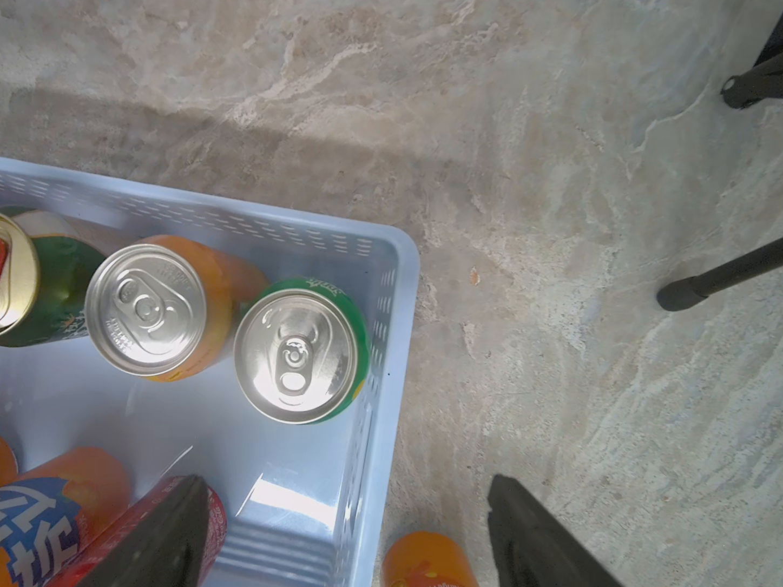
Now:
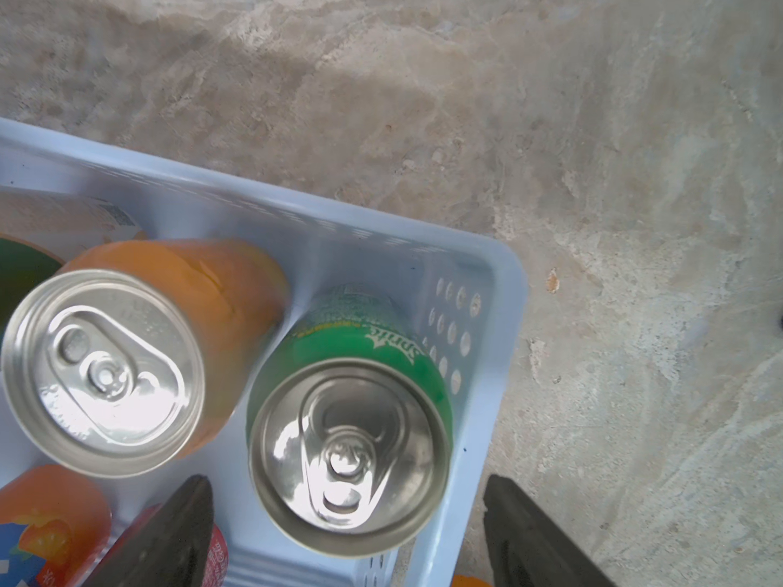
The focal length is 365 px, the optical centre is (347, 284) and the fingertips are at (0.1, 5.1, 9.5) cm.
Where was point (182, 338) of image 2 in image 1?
[193, 284]
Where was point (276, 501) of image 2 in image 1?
[253, 391]
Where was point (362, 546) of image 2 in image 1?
[308, 421]
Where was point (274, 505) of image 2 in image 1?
[252, 394]
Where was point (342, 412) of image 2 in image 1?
[291, 325]
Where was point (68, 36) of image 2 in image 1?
[117, 126]
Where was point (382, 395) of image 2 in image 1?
[316, 313]
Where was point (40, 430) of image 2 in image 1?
[103, 347]
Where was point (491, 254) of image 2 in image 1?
[393, 237]
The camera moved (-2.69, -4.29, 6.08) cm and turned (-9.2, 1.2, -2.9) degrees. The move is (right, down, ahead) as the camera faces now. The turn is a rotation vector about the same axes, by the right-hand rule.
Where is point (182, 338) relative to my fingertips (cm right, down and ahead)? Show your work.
Match in image 1: (193, 284)
Lens distortion: small
Corrected for the turn = (193, 284) rotated by (9.2, -1.2, 2.9) degrees = (183, 216)
Shift in y = 216 - 338 = -122 px
Pixels from centre = 216 - 284 = -68 px
Depth = (focal length · move down - pixels from centre · move ahead) / shift = (365 · (-4.29) - (-68) · 6.08) / (-122) = (-1565.85 - (-413.44)) / (-122) = -1152.41 / (-122) = 9.4 cm
Right of the camera = (x - centre x) · depth / focal length = (182 - 347) · 9.4 / 365 = -4.2 cm
Down from the camera = (y - centre y) · depth / focal length = (338 - 284) · 9.4 / 365 = 1.4 cm
Offset = (right, down, depth) - fingertips = (-4.2, 1.4, 9.4) - (0.1, 5.1, 9.5) = (-4.3, -3.7, -0.1) cm
Between the fingers? no
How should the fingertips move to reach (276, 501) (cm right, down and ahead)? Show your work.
Match in image 1: (253, 391)
Lens distortion: small
Corrected for the turn = (253, 391) rotated by (9.2, -1.2, 2.9) degrees = (244, 325)
Shift in y = 325 - 501 = -176 px
Pixels from centre = 325 - 284 = 41 px
Depth = (focal length · move down - pixels from centre · move ahead) / shift = (365 · (-4.29) - 41 · 6.08) / (-176) = (-1565.85 - 249.28) / (-176) = -1815.13 / (-176) = 10.3 cm
Right of the camera ≈ -2.0 cm
Down from the camera ≈ 5.7 cm
Offset = (right, down, depth) - fingertips = (-2.0, 5.7, 10.3) - (0.1, 5.1, 9.5) = (-2.1, 0.6, 0.8) cm
Between the fingers? maybe
